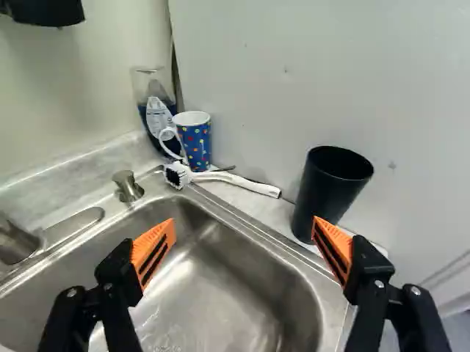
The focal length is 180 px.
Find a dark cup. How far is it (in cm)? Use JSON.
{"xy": [319, 202], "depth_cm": 25.3}
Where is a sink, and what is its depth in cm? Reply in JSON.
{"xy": [221, 281], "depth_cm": 45.6}
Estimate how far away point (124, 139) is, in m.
0.43
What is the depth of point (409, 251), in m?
0.34
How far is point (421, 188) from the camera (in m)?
0.28
